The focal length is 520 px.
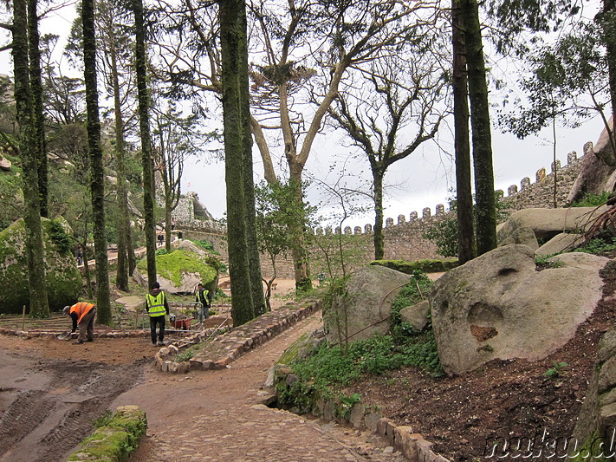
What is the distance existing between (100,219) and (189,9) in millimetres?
6101

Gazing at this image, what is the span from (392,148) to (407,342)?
17.2 metres

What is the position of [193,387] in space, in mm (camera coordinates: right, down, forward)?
(-1907, 2613, 8552)

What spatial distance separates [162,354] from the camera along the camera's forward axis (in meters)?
10.6

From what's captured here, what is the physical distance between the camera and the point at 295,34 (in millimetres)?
17777

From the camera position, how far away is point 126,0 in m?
13.6

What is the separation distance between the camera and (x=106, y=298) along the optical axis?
14510mm

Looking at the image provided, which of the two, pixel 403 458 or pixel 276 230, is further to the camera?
pixel 276 230

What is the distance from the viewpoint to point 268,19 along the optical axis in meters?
16.1

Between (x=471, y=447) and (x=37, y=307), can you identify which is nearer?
(x=471, y=447)

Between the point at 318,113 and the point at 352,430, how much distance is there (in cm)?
1489

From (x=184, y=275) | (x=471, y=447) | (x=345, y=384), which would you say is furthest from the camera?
(x=184, y=275)

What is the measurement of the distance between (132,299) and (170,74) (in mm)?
8089

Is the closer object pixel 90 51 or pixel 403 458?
pixel 403 458

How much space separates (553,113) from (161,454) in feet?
37.3

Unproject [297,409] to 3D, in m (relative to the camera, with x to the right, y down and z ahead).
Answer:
(-0.14, 2.43, 7.03)

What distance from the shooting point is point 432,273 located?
18113mm

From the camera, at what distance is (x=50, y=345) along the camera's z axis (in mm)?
11837

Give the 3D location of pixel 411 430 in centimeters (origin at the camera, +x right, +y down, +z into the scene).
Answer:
(95, 182, 474)

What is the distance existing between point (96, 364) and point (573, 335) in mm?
8639

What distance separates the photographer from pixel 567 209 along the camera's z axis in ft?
41.2

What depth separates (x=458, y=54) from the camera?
368 inches

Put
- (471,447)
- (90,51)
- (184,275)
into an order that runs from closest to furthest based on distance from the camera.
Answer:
(471,447)
(90,51)
(184,275)
